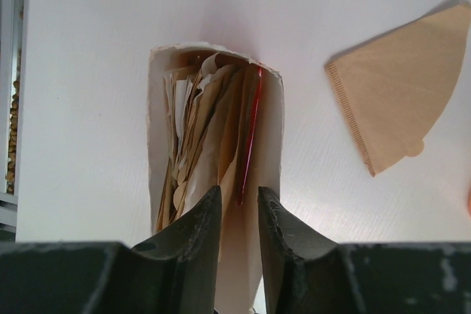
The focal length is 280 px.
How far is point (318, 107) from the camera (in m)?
0.25
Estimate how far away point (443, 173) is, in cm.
26.3
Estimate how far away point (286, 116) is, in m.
0.25
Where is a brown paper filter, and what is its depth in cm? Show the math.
Position in the image: (394, 78)
Opposite edges: (393, 31), (435, 121)
Span in the image = √((435 − 393)² + (121 − 31)²) = 99 px
Real span ≈ 8.7 cm
Distance = focal length × real span / span in the image = 280 × 8.7 / 99 = 24.6 cm
